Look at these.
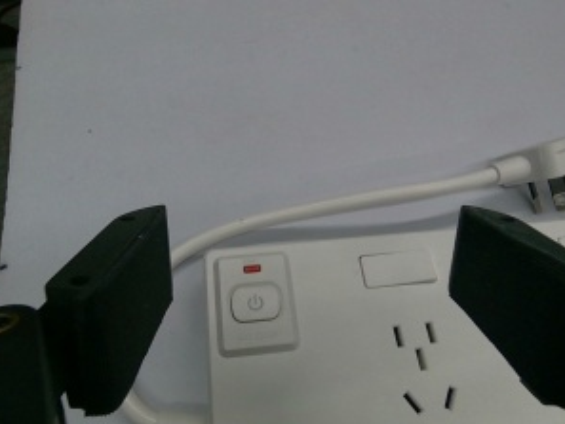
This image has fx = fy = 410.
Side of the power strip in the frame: right.
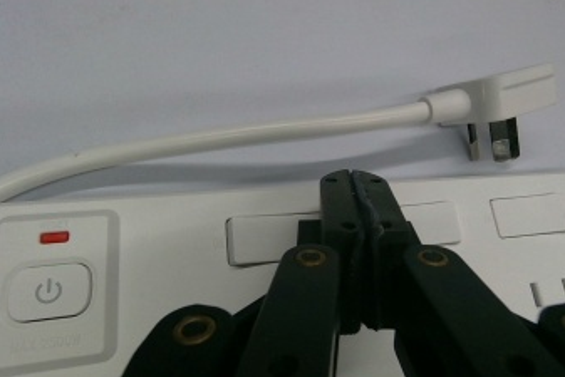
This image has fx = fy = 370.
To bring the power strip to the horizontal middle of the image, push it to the right.
